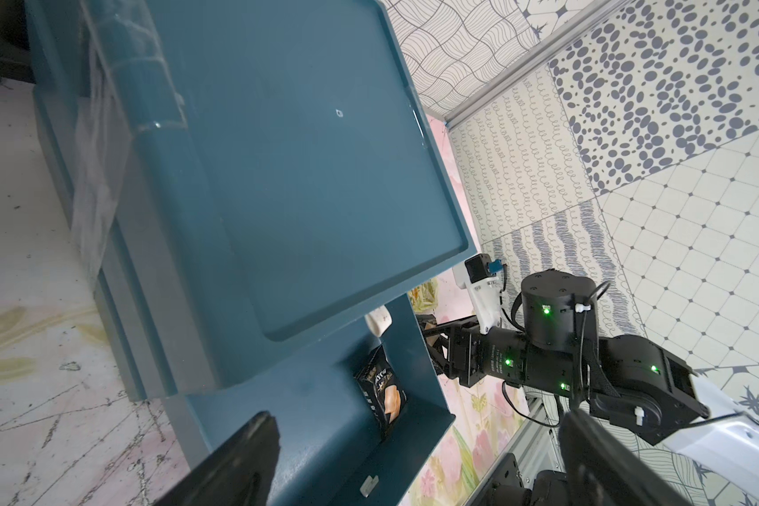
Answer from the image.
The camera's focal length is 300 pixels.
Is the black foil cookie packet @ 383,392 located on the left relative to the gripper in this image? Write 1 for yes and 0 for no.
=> 1
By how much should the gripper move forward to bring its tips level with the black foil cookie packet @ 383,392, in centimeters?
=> 18.5 centimeters
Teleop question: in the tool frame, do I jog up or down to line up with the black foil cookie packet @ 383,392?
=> down
